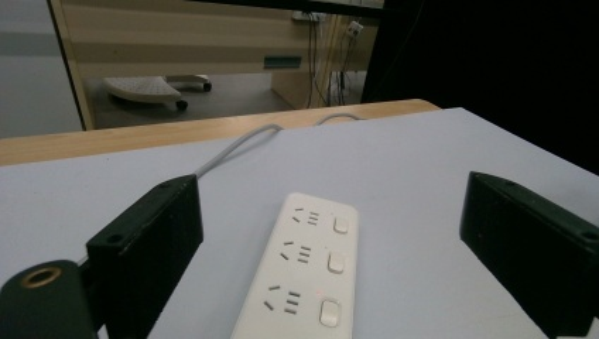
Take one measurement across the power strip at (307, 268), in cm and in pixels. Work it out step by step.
Physical span ≈ 7.2 cm
Opposite edges: (259, 265), (355, 271)
Span in pixels = √((355 - 259)² + (271 - 265)²) = 96 px
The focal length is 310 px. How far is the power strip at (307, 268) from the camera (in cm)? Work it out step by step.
Distance from the camera = focal length · physical span / span in pixels = 310 · 7.2 / 96 = 23.2 cm
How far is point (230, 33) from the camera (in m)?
1.370
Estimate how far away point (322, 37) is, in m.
1.594
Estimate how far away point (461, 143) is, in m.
0.521
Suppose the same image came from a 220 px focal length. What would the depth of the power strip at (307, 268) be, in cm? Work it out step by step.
Distance from the camera = focal length · physical span / span in pixels = 220 · 7.2 / 96 = 16.5 cm
